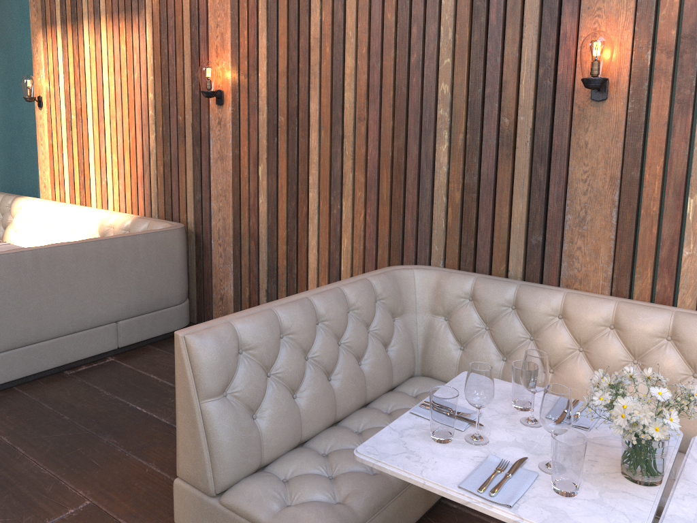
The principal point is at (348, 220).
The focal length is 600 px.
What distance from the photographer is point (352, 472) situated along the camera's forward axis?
235cm

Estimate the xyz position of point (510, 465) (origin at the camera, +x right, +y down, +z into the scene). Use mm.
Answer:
(468, 707, 1743)

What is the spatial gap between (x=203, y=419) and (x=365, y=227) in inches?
74.3

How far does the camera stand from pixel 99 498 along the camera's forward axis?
2.66 m

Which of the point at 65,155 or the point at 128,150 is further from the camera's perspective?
the point at 65,155

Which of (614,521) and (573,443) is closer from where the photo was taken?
(614,521)

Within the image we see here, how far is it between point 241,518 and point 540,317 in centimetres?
167

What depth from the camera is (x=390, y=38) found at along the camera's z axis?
11.8 ft

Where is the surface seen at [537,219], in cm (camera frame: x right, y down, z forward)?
(99, -1, 317)

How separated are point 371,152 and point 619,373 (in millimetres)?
1868

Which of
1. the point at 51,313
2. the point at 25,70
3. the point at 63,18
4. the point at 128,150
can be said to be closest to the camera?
the point at 51,313

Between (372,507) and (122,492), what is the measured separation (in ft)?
4.02

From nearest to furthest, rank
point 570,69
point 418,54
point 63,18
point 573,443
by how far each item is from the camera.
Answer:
point 573,443 < point 570,69 < point 418,54 < point 63,18

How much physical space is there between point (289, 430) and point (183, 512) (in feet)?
1.67

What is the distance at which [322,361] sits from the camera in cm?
274

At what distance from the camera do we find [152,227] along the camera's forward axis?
489 centimetres

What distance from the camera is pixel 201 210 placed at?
15.8ft

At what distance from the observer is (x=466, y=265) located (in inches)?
136

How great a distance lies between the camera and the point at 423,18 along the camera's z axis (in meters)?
3.45

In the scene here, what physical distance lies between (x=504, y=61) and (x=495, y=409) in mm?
1873

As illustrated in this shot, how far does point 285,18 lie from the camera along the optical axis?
13.3 feet

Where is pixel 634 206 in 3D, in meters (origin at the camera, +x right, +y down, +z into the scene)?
(1.37, -0.07, 2.88)

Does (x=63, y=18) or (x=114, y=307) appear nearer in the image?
(x=114, y=307)
